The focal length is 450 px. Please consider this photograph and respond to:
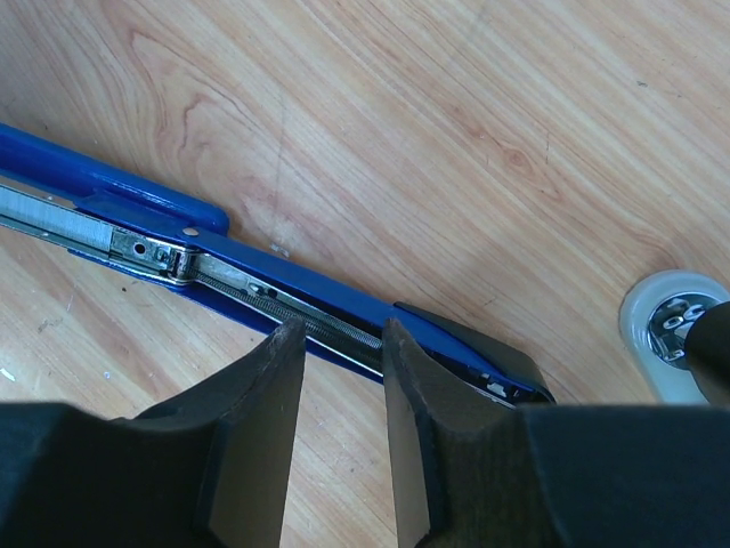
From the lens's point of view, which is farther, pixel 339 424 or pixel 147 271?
pixel 339 424

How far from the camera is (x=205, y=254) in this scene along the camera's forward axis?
16.7 centimetres

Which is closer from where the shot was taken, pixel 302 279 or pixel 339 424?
pixel 302 279

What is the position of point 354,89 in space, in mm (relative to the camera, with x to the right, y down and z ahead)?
(-3, -72, 176)

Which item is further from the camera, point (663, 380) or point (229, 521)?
point (663, 380)

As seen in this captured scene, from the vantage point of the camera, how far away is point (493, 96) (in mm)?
168

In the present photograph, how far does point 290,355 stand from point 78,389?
14.8 cm

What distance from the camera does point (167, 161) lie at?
0.626 ft

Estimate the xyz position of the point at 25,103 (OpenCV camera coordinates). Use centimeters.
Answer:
(-15.2, -7.6, 19.9)

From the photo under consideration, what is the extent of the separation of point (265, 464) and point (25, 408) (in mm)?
64

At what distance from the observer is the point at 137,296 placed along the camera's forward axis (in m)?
0.199

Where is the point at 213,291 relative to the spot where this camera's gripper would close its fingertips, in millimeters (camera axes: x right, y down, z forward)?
(-50, -12, 21)

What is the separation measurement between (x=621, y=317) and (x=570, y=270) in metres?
0.026

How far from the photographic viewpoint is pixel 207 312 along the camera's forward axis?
7.65 inches

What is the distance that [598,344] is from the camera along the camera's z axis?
170 millimetres

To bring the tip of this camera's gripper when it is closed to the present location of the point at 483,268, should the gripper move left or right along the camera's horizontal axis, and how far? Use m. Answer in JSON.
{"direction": "right", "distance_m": 0.054}

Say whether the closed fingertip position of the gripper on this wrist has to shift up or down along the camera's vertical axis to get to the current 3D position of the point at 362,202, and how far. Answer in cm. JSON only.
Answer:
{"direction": "up", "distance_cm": 4.7}

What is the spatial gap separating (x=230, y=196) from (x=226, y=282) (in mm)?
41

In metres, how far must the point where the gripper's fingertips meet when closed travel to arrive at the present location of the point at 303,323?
0.013

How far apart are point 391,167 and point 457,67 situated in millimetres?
45

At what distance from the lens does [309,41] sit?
0.177m

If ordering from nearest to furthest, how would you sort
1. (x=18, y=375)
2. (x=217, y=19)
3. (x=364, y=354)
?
(x=364, y=354) < (x=217, y=19) < (x=18, y=375)

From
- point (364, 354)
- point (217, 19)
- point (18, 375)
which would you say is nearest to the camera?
point (364, 354)

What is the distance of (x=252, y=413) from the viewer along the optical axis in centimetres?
8.0

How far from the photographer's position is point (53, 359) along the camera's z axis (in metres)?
0.209

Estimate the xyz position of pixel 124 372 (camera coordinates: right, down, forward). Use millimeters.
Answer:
(-109, 47, 204)

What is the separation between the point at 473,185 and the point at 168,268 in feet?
0.397
